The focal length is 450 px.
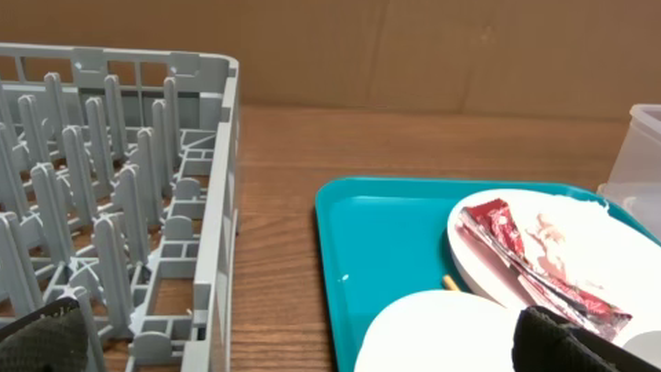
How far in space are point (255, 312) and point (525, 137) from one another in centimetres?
46.5

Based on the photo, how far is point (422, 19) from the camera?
571mm

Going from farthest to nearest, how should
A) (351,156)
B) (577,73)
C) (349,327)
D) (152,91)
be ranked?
(577,73)
(351,156)
(152,91)
(349,327)

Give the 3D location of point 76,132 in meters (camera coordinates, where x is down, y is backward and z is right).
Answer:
(-0.037, -0.302, -0.179)

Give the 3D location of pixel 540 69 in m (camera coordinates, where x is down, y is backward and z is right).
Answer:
(-0.164, -0.639, 0.294)

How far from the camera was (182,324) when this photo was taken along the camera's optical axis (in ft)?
0.890

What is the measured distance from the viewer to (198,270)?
0.193 meters

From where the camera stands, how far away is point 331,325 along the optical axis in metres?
0.309

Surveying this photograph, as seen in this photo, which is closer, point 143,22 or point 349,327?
point 349,327

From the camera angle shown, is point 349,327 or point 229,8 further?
point 229,8

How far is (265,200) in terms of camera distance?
42.3cm

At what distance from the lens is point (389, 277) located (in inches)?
13.82

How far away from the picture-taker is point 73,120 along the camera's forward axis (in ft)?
1.432

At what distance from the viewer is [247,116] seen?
0.573 m

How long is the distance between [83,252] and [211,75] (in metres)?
0.212

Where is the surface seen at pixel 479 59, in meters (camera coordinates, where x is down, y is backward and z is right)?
(-0.172, -0.616, 0.203)

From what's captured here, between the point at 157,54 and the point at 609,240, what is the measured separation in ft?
1.469

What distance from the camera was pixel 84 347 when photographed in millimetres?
94

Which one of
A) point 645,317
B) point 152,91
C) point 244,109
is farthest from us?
point 244,109

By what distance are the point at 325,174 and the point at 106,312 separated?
0.835 ft

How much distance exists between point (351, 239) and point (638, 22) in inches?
21.12

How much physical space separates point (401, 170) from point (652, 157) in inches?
9.02

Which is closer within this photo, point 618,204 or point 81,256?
point 81,256
